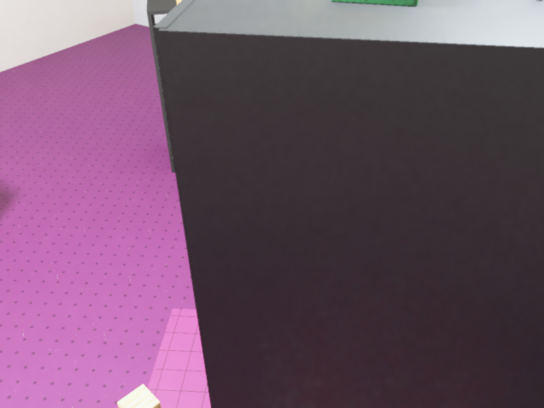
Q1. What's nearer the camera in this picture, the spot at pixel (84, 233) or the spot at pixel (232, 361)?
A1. It's the spot at pixel (232, 361).

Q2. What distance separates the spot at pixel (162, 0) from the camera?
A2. Its depth is about 225.5 cm.

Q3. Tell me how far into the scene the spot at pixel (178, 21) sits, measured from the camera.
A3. The camera is 33.2 cm from the spot at pixel (178, 21).

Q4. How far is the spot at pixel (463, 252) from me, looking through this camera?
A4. The depth is 37.7 cm.

